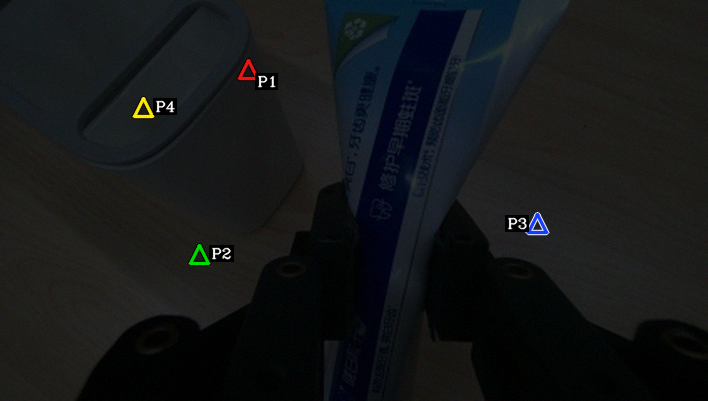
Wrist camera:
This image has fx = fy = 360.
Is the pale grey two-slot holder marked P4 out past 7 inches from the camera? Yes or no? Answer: No.
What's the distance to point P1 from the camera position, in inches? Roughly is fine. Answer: 5 inches.
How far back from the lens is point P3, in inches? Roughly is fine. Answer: 8 inches.
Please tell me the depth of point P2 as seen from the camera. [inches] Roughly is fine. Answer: 9 inches.
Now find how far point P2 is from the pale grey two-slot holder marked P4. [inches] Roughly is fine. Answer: 5 inches.
